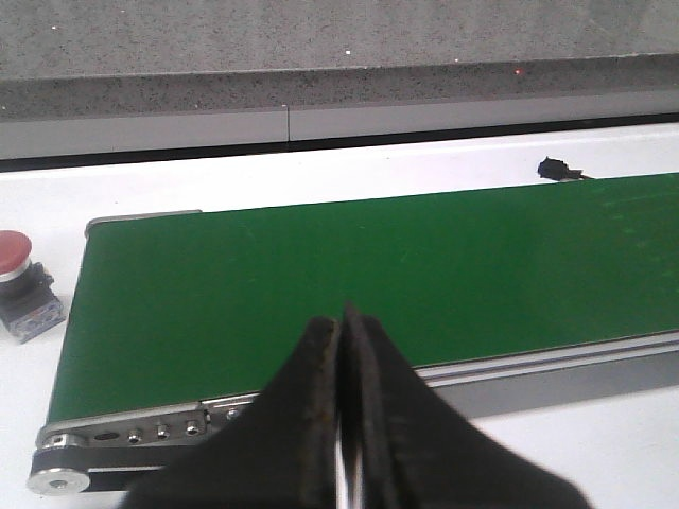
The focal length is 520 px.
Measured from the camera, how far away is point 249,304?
32.4cm

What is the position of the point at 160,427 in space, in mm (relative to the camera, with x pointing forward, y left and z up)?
(271, 93, -102)

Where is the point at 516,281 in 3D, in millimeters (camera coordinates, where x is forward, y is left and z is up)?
(347, -117, -34)

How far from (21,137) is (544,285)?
48.4cm

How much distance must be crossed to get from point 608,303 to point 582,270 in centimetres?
2.9

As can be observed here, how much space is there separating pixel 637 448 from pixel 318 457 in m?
0.349

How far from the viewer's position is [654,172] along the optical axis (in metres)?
0.562

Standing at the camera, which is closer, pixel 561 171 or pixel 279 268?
pixel 279 268

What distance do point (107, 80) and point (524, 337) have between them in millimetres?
408

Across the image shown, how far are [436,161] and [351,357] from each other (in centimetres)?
47.3

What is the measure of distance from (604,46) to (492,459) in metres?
0.609

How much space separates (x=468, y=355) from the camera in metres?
0.304

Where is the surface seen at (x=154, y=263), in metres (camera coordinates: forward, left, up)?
(0.345, 0.123, -0.021)

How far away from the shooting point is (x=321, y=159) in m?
0.554

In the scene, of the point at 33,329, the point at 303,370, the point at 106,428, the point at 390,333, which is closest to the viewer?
the point at 303,370

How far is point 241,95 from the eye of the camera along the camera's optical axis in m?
0.505

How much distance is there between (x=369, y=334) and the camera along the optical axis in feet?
0.349

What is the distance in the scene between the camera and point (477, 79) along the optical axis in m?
0.538

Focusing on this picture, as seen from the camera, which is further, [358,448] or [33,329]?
[33,329]

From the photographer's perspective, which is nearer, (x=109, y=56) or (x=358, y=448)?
(x=358, y=448)

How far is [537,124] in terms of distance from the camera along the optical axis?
61.0 centimetres

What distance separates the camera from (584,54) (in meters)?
0.547

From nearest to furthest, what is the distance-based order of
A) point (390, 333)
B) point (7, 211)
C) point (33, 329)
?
point (390, 333), point (33, 329), point (7, 211)
